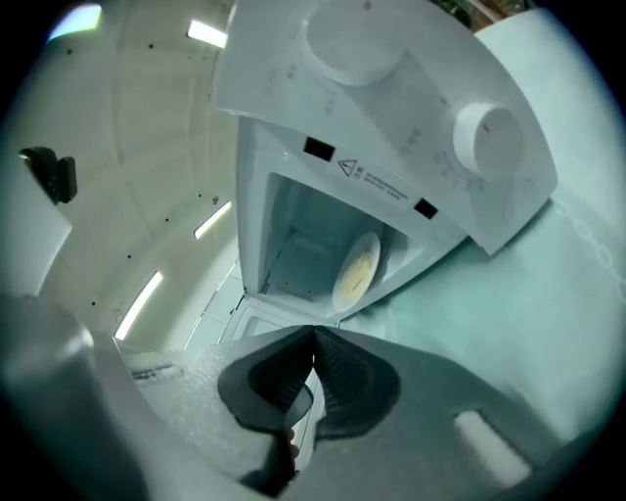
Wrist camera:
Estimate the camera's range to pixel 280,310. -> Looks like 12.4 in.
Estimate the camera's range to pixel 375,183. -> Looks like 4.0 in.
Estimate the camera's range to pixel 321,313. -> Looks like 13.1 in.
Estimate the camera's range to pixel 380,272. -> Looks like 8.4 in.
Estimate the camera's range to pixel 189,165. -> Looks like 83.2 in.
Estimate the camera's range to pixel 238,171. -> Looks like 4.5 in.
